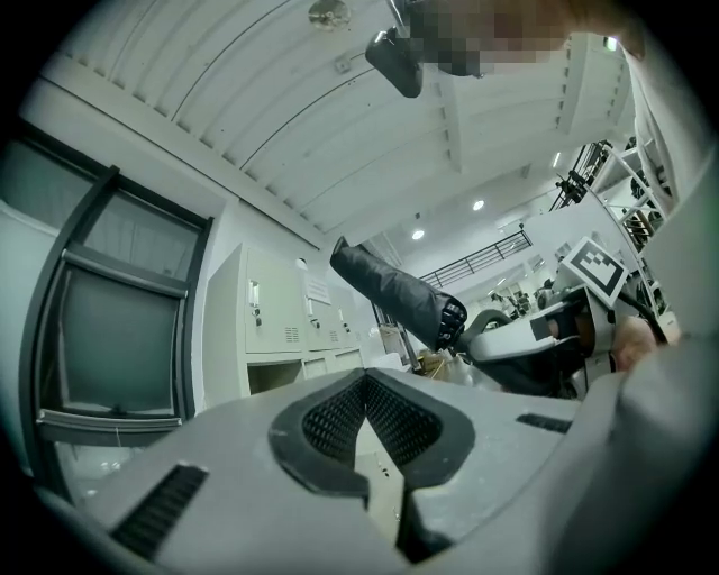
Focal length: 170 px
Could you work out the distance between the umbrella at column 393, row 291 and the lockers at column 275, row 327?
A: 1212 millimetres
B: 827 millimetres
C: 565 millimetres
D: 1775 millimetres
C
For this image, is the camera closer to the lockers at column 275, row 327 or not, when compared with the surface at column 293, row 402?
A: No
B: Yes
A
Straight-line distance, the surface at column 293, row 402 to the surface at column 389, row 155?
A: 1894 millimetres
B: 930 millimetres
A
